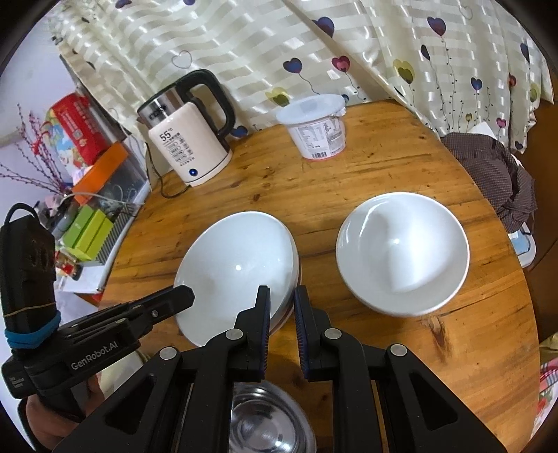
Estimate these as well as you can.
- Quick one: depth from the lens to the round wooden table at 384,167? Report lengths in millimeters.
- It's roughly 282 millimeters from the lens.
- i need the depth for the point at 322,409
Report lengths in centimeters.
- Estimated at 14.1 centimeters.
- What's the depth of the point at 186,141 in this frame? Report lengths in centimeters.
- About 39.0 centimeters.
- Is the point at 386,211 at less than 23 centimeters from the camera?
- yes
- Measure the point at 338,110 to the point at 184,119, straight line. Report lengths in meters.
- About 0.301 meters, straight-line.
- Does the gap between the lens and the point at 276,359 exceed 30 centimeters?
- no
